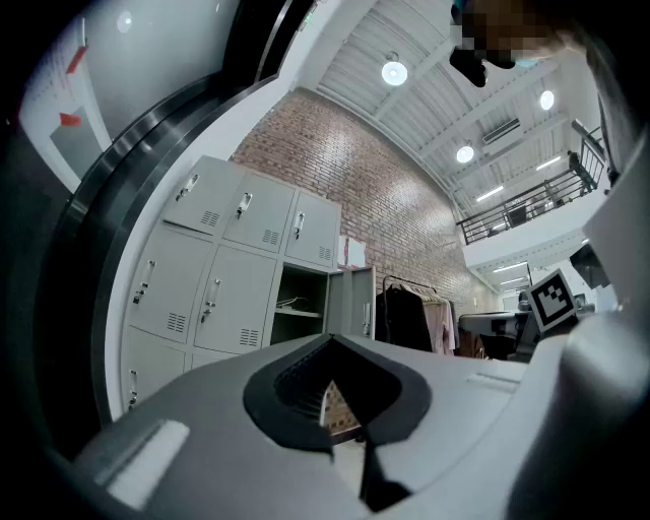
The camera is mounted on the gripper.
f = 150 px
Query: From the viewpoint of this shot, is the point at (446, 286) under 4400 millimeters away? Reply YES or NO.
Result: YES
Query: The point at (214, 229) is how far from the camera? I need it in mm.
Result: Seen from the camera, the point at (214, 229) lies at a depth of 574 millimeters.
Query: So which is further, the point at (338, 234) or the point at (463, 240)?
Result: Of the pair the point at (338, 234) and the point at (463, 240), the one farther out is the point at (463, 240).
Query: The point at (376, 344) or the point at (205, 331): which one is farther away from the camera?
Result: Of the point at (376, 344) and the point at (205, 331), the one farther from the camera is the point at (205, 331).
